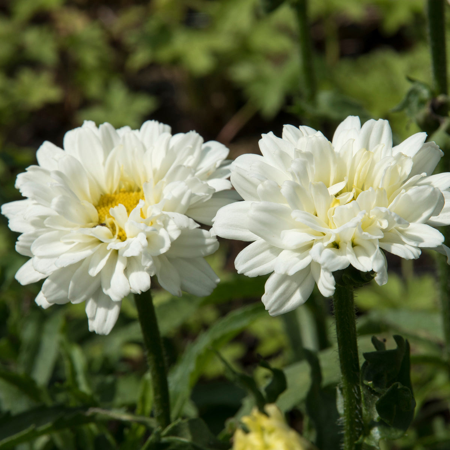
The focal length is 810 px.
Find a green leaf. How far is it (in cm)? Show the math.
Location: (202, 353)
Opposite edges: (170, 399), (258, 302)
Size in pixels = √((258 - 170)² + (399 - 302)²) = 131 px
True size ≈ 5.0 cm
Depth = focal length × true size / size in pixels = 810 × 5.0 / 131 = 30.9 cm
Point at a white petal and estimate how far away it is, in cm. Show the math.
Location: (211, 206)
Opposite edges: (189, 216), (237, 192)
Size in pixels = √((237 - 189)² + (216 - 192)²) = 54 px
True size ≈ 1.7 cm
Depth = focal length × true size / size in pixels = 810 × 1.7 / 54 = 25.5 cm
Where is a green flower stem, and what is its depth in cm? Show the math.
Location: (155, 357)
Opposite edges: (144, 293), (165, 426)
Size in pixels = √((165 - 144)² + (426 - 293)²) = 135 px
True size ≈ 4.4 cm
Depth = focal length × true size / size in pixels = 810 × 4.4 / 135 = 26.4 cm
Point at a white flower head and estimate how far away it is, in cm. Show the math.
Location: (118, 216)
Opposite edges: (15, 275), (228, 171)
Size in pixels = √((228 - 15)² + (275 - 171)²) = 237 px
True size ≈ 7.1 cm
Depth = focal length × true size / size in pixels = 810 × 7.1 / 237 = 24.3 cm
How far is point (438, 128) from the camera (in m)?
0.309
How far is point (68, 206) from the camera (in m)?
0.240
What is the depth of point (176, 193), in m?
0.238
